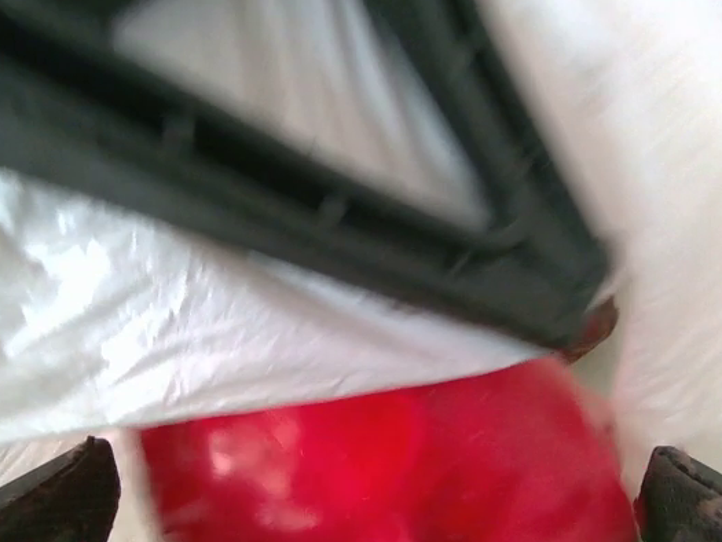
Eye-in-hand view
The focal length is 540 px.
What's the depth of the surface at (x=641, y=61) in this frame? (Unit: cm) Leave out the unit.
36.7

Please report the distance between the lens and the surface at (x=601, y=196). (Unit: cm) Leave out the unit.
32.7

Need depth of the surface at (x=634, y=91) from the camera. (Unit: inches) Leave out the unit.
14.1

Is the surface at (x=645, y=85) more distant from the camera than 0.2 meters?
yes

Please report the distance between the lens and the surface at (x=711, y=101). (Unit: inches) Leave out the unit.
13.7

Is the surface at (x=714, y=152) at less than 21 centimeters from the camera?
no

